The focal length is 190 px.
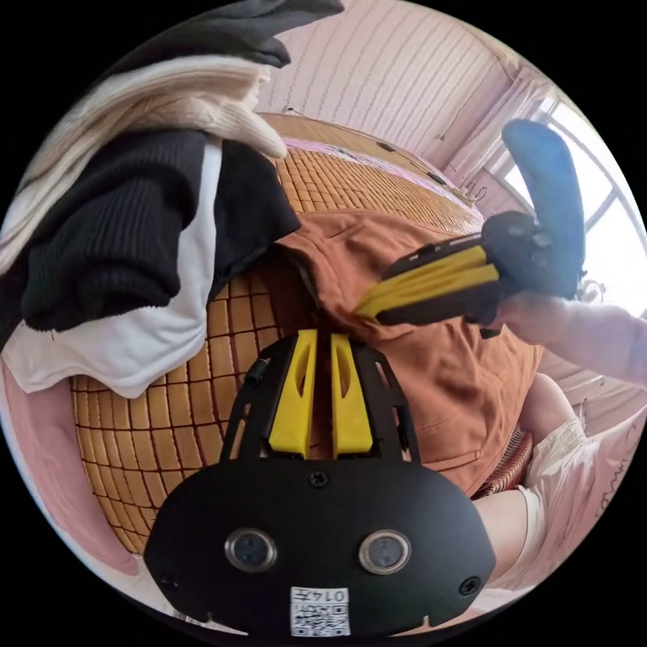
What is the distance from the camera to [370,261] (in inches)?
10.93

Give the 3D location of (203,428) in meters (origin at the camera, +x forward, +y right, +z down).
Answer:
(0.149, -0.121, 0.096)

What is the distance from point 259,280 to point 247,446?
0.677 ft

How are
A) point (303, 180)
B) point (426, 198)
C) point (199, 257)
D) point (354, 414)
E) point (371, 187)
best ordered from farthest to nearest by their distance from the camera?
point (426, 198)
point (371, 187)
point (303, 180)
point (199, 257)
point (354, 414)

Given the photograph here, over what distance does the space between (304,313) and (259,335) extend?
2.31 inches

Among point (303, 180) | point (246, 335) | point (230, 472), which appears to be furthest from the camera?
point (303, 180)

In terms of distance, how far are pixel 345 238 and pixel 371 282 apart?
0.090 meters

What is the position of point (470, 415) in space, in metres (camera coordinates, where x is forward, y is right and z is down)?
(0.229, 0.228, 0.132)

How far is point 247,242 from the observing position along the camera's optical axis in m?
0.162

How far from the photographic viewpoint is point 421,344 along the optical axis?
24.1 cm

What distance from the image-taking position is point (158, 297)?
0.186 feet

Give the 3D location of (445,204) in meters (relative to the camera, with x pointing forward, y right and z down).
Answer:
(0.724, 0.610, -0.645)

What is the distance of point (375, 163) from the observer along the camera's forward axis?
658 millimetres

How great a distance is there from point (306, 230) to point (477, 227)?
1184 mm

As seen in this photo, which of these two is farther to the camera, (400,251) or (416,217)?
(416,217)

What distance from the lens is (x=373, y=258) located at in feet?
0.915

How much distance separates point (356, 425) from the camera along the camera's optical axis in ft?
0.225

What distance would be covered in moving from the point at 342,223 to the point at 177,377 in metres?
0.330

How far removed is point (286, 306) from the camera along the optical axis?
0.223m

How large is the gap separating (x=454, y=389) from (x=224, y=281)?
0.334 metres

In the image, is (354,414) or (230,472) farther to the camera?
(354,414)

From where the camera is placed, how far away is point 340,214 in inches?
12.04
